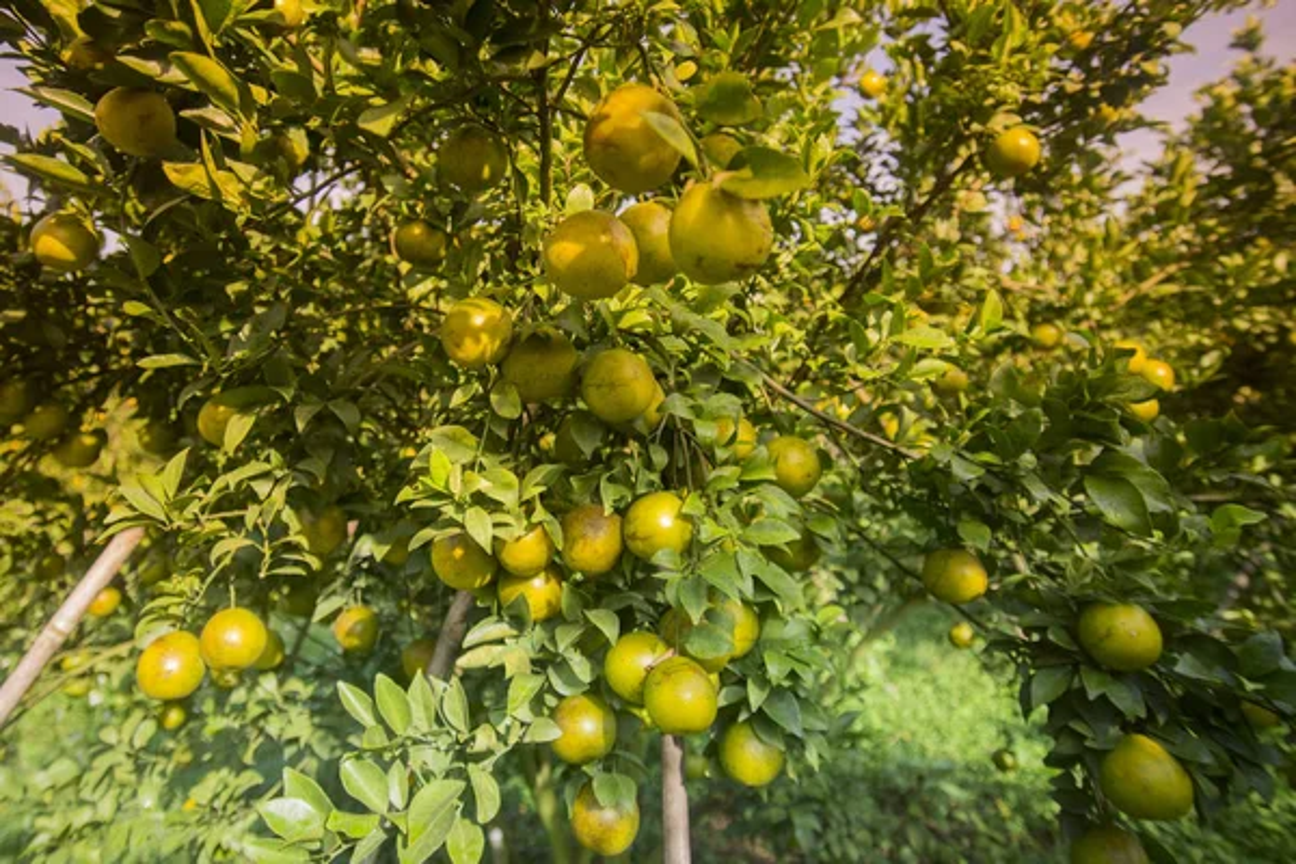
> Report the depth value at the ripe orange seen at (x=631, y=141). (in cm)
51.5 cm
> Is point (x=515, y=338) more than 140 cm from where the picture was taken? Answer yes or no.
no
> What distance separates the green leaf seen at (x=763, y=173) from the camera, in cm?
45.2 cm
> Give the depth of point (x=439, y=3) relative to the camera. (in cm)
59.9 cm
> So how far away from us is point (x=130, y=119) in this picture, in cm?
61.7 cm
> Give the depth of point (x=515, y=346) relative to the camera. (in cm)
73.7 cm
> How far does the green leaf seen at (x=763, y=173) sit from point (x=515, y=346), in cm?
35.7 cm
